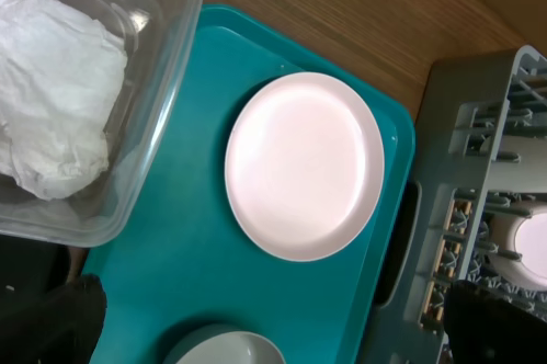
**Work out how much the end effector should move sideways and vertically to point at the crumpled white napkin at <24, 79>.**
left 6.5 in, then up 0.9 in

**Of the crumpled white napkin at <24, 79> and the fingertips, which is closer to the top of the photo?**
the crumpled white napkin at <24, 79>

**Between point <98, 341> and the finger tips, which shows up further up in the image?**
the finger tips

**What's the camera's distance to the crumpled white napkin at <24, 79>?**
9.1 in

